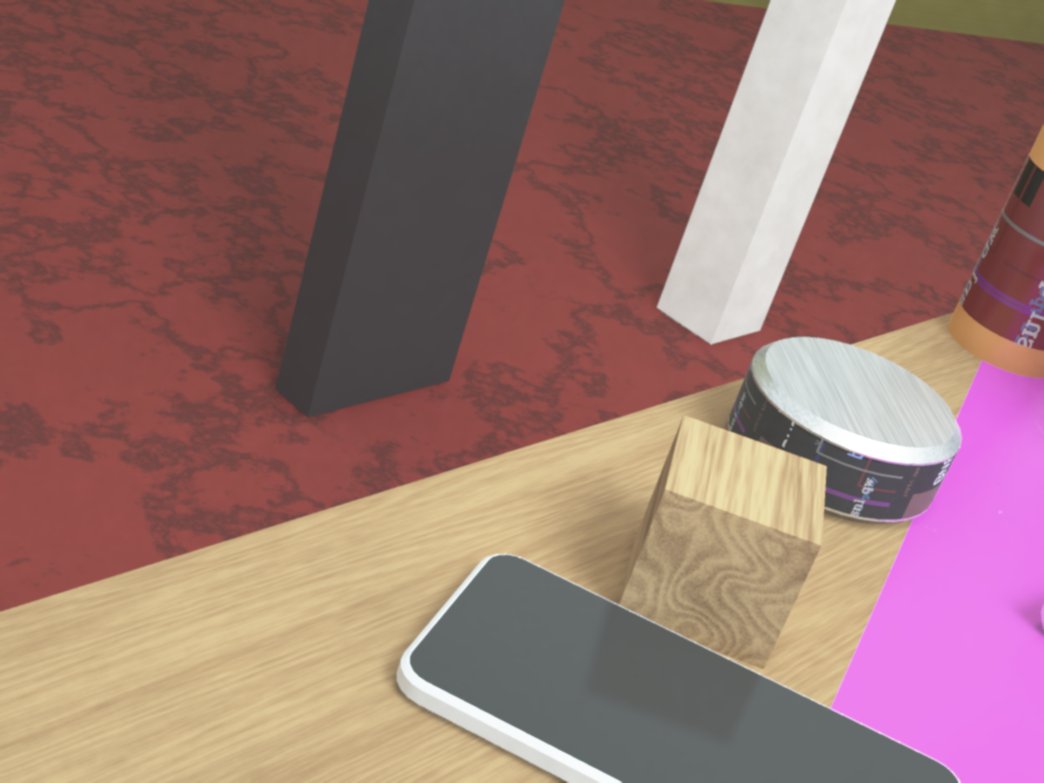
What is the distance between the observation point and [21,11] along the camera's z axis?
2692mm

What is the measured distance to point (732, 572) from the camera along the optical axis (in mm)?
473

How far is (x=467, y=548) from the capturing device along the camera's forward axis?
496 mm

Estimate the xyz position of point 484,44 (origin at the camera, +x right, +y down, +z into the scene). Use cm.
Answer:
(-4.2, -38.1, 170.6)

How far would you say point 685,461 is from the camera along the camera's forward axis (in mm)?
482

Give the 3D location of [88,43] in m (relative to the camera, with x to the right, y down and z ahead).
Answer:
(-0.742, -0.596, 2.657)

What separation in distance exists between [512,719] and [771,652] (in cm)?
10.2

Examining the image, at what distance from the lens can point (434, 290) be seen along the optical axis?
74.12 inches

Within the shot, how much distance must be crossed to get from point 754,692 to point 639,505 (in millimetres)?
104

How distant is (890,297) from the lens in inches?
106.40

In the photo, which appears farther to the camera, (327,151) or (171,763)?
(327,151)

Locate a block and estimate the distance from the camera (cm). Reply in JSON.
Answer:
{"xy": [726, 541], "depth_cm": 46.8}

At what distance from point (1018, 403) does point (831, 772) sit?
32.7 centimetres

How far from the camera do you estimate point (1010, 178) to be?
11.589ft

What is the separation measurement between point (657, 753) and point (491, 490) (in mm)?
132

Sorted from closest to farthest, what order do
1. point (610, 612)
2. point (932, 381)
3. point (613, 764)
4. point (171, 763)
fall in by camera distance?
point (171, 763) < point (613, 764) < point (610, 612) < point (932, 381)

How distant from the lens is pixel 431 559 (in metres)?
0.486
